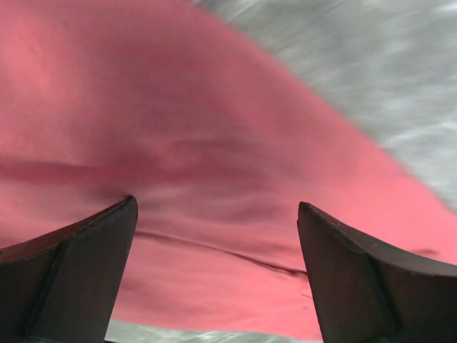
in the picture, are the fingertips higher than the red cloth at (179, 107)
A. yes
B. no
B. no
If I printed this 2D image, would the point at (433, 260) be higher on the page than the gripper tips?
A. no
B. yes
A. no
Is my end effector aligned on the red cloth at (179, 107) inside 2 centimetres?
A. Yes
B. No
B. No
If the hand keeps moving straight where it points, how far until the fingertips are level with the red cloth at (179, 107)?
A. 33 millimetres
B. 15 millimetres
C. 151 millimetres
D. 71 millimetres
A. 33 millimetres
